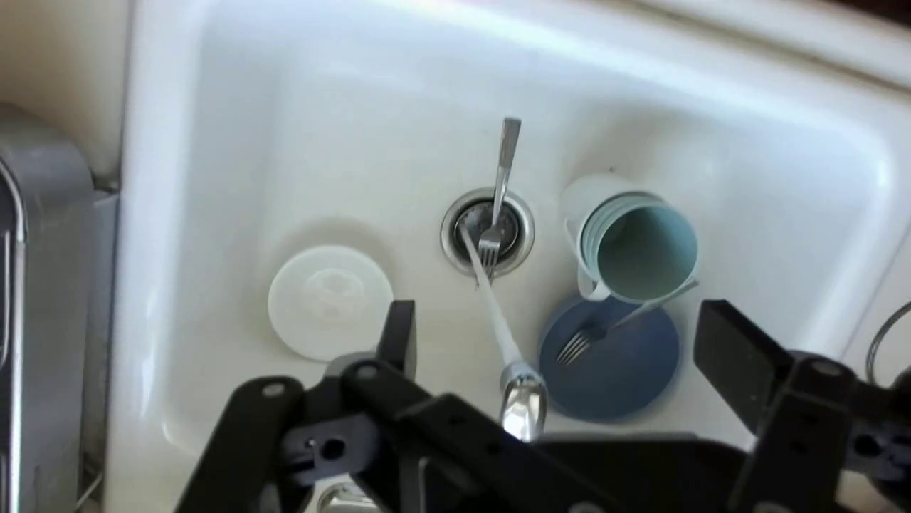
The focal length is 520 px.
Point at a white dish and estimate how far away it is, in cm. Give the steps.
Location: (332, 303)
Endpoints: (308, 357), (347, 247)
Size in the image = √((347 − 308)² + (357 − 247)²) = 117 px
Actual size ≈ 14.4 cm
Distance = focal length × actual size / size in the image = 520 × 14.4 / 117 = 64.0 cm
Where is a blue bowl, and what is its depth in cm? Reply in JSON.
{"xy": [612, 378], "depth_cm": 66.5}
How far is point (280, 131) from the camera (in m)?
0.522
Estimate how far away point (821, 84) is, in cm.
38.9
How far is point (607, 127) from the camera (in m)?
0.569
